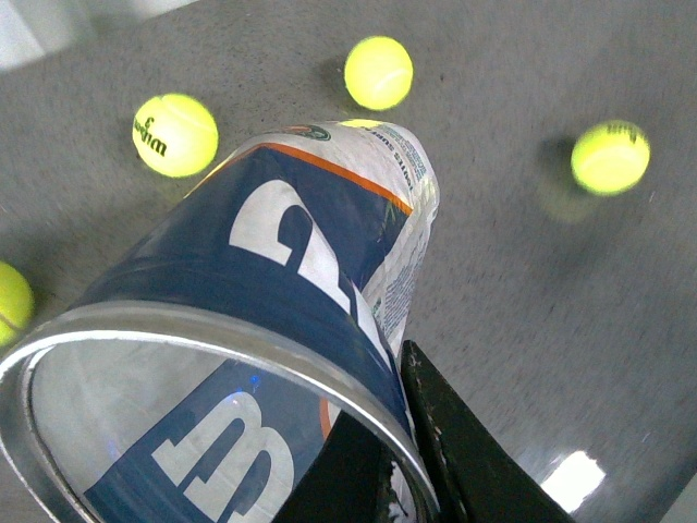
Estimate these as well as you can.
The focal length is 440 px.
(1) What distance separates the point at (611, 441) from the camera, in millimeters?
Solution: Maybe 354 millimeters.
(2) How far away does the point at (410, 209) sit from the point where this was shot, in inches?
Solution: Roughly 5.9 inches from the viewpoint.
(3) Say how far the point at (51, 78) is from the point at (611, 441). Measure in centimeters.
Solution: Somewhere around 61.5 centimeters.
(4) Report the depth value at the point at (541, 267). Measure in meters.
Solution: About 0.401 meters from the camera.
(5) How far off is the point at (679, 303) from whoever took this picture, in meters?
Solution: Roughly 0.399 meters from the viewpoint.
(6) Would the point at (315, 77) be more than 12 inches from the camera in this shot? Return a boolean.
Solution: true
